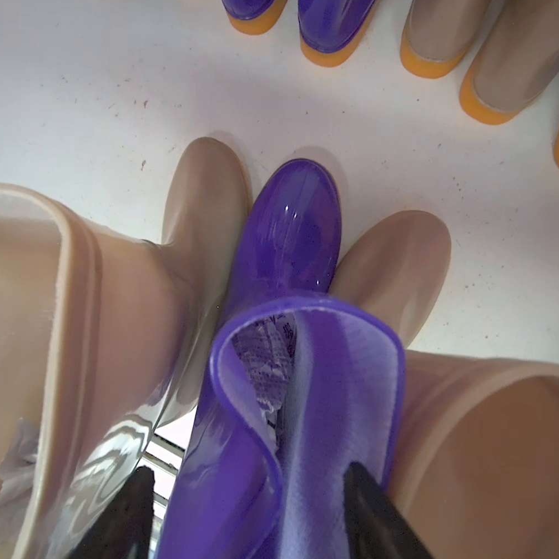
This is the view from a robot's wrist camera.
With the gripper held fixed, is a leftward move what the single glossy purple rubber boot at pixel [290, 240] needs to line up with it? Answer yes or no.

yes

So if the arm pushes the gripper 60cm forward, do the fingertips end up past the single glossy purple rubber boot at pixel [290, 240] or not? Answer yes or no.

yes

